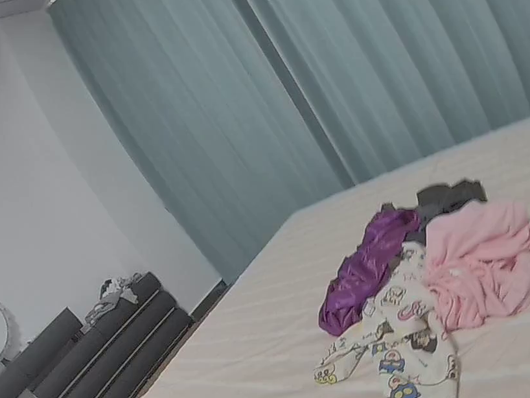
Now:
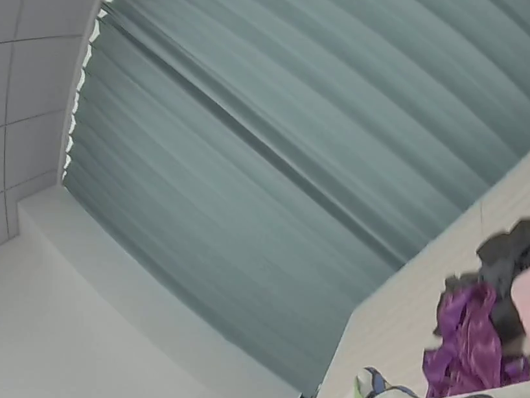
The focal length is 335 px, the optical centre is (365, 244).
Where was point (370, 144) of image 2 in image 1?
[363, 66]
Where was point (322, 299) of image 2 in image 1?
[268, 194]
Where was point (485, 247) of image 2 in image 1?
[425, 191]
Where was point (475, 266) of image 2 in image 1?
[412, 204]
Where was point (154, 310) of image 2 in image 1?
[104, 160]
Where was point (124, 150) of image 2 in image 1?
out of view
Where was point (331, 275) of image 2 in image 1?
[284, 175]
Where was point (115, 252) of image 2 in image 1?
[80, 92]
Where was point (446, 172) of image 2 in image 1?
[422, 118]
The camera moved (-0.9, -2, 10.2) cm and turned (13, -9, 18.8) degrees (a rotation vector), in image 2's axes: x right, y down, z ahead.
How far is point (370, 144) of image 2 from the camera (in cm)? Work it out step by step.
Match in image 1: (363, 66)
Lens distortion: too large to triangulate
Depth by eye ≈ 158.1 cm
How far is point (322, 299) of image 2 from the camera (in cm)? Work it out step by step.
Match in image 1: (268, 194)
Lens distortion: small
Without the rotation = (268, 194) rotated by (-13, 9, -18.8) degrees = (324, 294)
Disparity in y = 294 - 299 = -5 px, too small to triangulate
Depth by eye ≈ 209.9 cm
